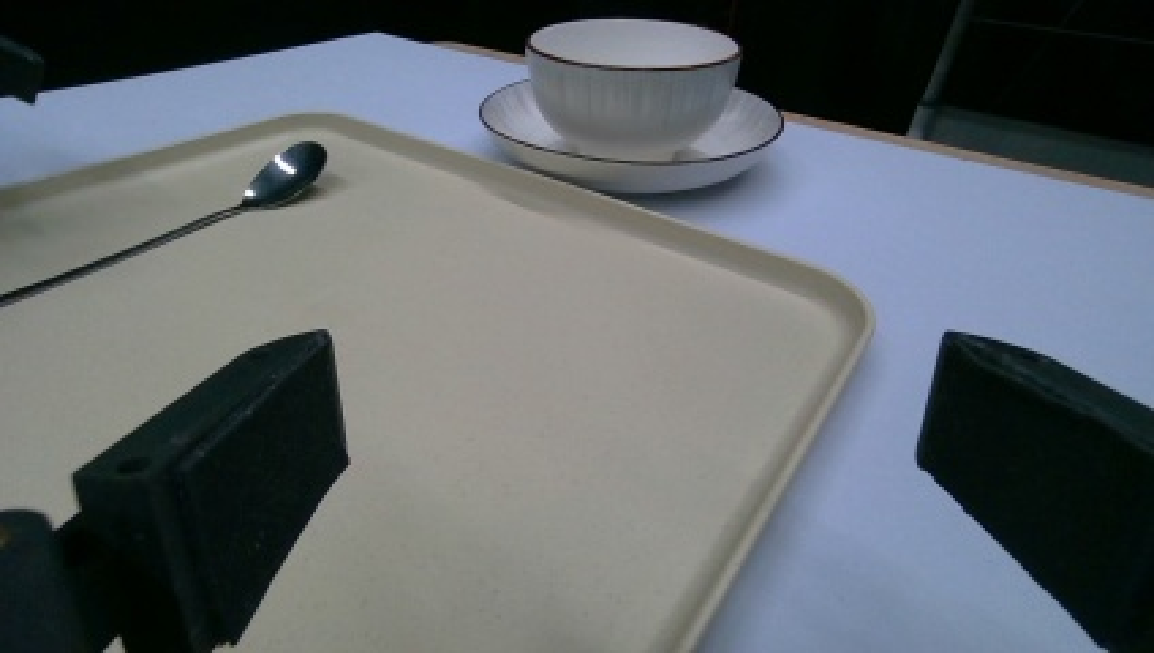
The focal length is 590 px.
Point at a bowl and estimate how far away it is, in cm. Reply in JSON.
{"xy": [630, 74], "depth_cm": 27.4}
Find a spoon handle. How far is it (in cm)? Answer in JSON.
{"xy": [69, 276], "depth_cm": 24.9}
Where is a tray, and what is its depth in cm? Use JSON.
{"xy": [594, 357], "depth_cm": 21.5}
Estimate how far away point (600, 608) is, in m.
0.14
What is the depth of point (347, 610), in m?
0.14
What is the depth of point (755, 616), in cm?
14.4
